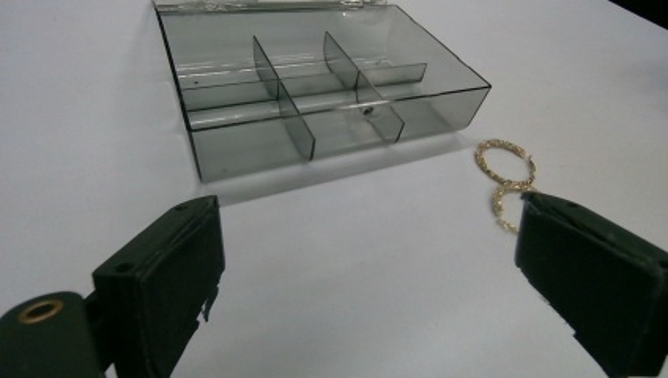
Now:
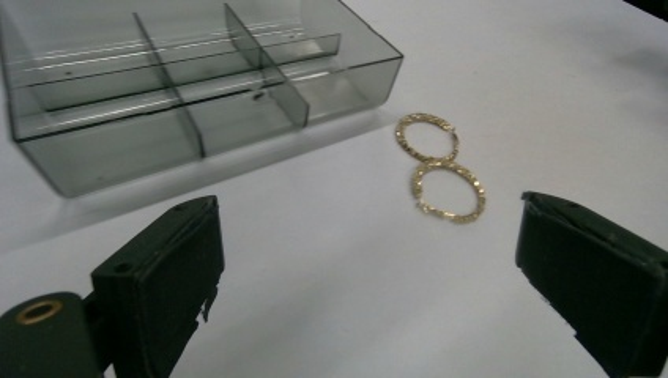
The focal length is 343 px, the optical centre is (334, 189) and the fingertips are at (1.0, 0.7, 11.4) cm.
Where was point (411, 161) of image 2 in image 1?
[490, 182]
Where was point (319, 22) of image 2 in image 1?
[405, 52]
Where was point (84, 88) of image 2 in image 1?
[215, 95]
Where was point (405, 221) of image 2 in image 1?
[484, 235]
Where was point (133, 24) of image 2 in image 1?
[251, 45]
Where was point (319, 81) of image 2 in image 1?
[408, 103]
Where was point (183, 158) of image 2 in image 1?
[291, 160]
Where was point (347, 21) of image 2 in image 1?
[435, 52]
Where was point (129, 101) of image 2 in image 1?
[244, 109]
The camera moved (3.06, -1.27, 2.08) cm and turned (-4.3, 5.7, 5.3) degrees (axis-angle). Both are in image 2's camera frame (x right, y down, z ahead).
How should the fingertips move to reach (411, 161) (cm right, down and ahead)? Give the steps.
In image 1: (490, 182)
Lens distortion: small
Corrected for the turn = (490, 182) rotated by (4.3, -5.7, -5.3) degrees = (449, 145)
Shift in x = 449 − 411 = 38 px
Pixels from centre = 449 − 334 = 115 px
Depth = (focal length × move right − pixels from centre × move ahead) ÷ shift = (343 × 3.06 − 115 × 2.08) ÷ 38 = (1049.58 − 239.2) ÷ 38 = 810.38 ÷ 38 = 21.3 cm
Right of the camera = (x − centre x) × depth ÷ focal length = (411 − 334) × 21.3 ÷ 343 = 4.8 cm
Down from the camera = (y − centre y) × depth ÷ focal length = (161 − 189) × 21.3 ÷ 343 = -1.7 cm
Offset = (right, down, depth) − fingertips = (4.8, -1.7, 21.3) − (1.0, 0.7, 11.4) = (3.8, -2.4, 9.9) cm
Between the fingers? no
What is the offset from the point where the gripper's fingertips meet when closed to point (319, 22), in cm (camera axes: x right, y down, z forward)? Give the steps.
In image 1: (405, 52)
Lens distortion: small
Corrected for the turn = (405, 52) rotated by (4.3, -5.7, -5.3) degrees = (358, 19)
Shift in x = 358 − 319 = 39 px
Pixels from centre = 358 − 334 = 24 px
Depth = (focal length × move right − pixels from centre × move ahead) ÷ shift = (343 × 3.06 − 24 × 2.08) ÷ 39 = (1049.58 − 49.92) ÷ 39 = 999.66 ÷ 39 = 25.6 cm
Right of the camera = (x − centre x) × depth ÷ focal length = (319 − 334) × 25.6 ÷ 343 = -1.1 cm
Down from the camera = (y − centre y) × depth ÷ focal length = (22 − 189) × 25.6 ÷ 343 = -12.5 cm
Offset = (right, down, depth) − fingertips = (-1.1, -12.5, 25.6) − (1.0, 0.7, 11.4) = (-2.1, -13.2, 14.2) cm
Between the fingers? no
